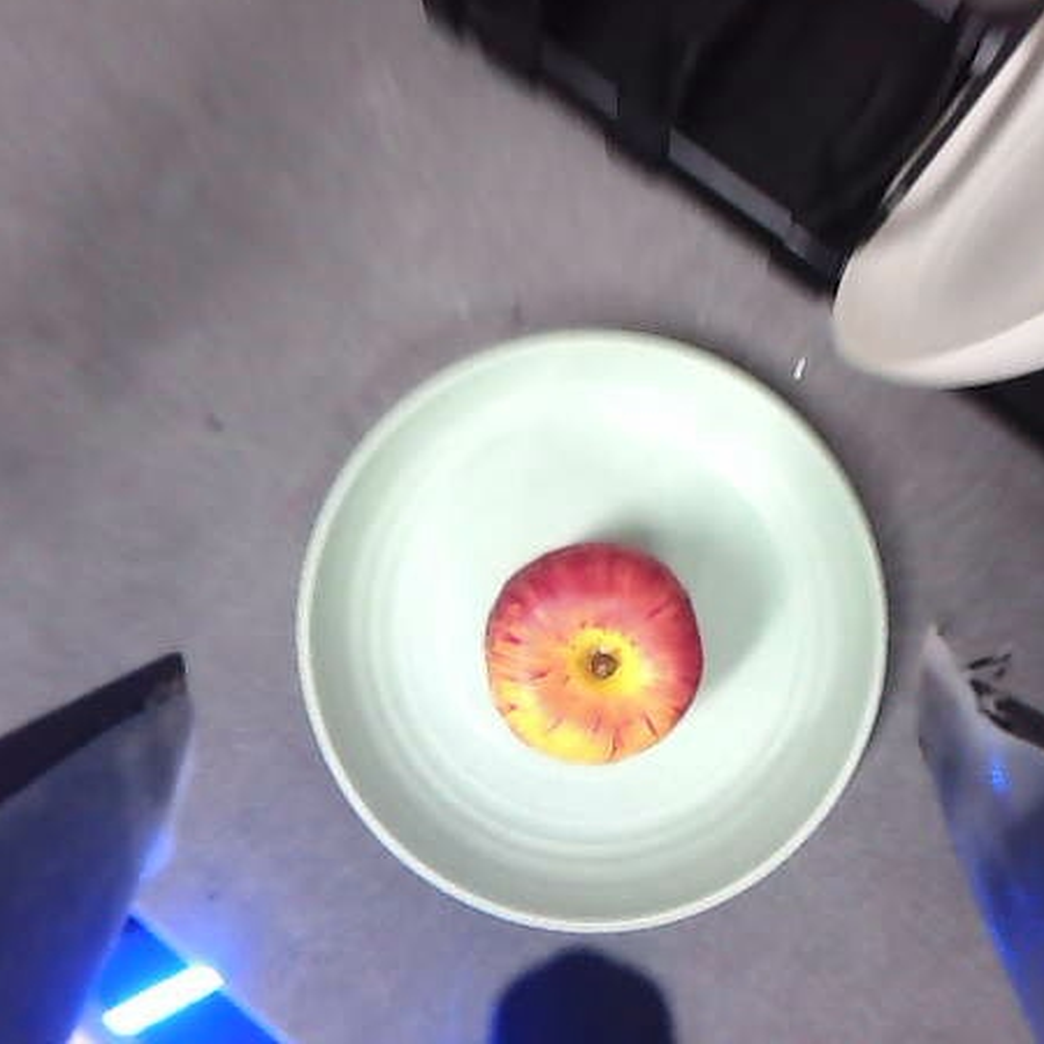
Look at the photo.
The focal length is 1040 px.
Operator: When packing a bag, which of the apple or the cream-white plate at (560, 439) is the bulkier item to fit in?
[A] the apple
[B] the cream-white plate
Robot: B
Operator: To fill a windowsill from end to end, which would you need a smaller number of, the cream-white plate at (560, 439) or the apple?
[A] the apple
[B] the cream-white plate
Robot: B
